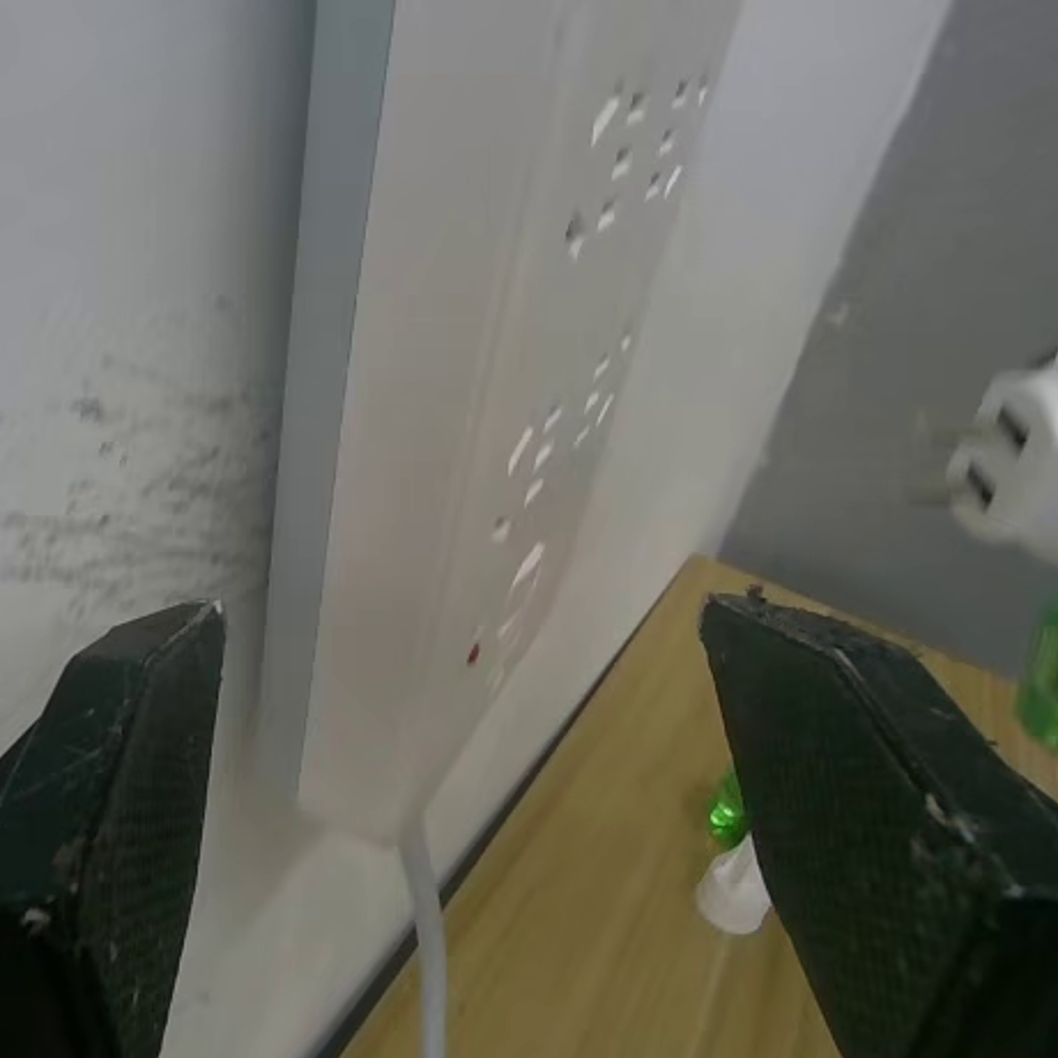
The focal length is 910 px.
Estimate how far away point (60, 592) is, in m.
0.106
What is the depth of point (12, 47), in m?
0.075
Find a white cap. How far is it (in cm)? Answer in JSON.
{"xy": [732, 898], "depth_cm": 34.4}
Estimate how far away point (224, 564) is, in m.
0.126
